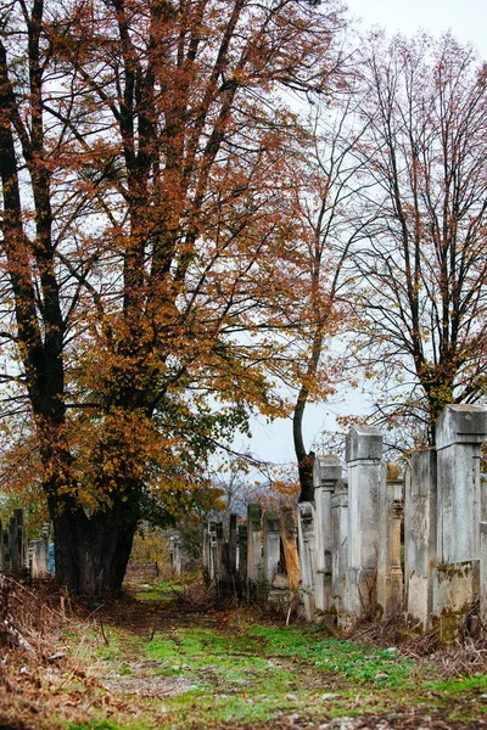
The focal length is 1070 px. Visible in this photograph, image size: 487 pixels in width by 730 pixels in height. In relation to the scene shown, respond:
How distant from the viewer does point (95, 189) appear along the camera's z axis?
16250 mm

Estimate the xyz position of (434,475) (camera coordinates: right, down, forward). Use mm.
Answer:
(1803, 1043, 10141)

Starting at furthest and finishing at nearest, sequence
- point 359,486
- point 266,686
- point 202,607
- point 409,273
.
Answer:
point 409,273 → point 202,607 → point 359,486 → point 266,686

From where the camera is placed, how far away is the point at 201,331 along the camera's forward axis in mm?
16516

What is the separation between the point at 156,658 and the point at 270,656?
1.18m

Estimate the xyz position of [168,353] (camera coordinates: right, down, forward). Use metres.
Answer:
(-1.17, -0.18, 16.78)

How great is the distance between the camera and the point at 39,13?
17828mm

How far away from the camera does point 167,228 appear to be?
55.1ft

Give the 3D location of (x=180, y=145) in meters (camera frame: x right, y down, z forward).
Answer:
(-1.02, -3.58, 17.44)

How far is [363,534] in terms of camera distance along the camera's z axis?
11867 mm

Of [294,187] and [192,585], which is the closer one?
[294,187]

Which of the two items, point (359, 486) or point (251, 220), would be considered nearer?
point (359, 486)

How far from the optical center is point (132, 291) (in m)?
16.4

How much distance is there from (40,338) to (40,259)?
1.60m

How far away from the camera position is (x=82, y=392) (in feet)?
60.9

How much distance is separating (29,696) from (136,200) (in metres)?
11.7

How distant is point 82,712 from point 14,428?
11835 millimetres

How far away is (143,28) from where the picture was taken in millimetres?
18062

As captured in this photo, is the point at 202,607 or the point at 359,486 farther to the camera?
the point at 202,607

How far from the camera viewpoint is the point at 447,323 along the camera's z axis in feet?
75.3

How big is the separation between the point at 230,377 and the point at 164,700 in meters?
9.75

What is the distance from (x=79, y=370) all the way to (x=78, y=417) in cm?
80

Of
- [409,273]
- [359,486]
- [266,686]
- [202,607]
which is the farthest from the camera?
[409,273]
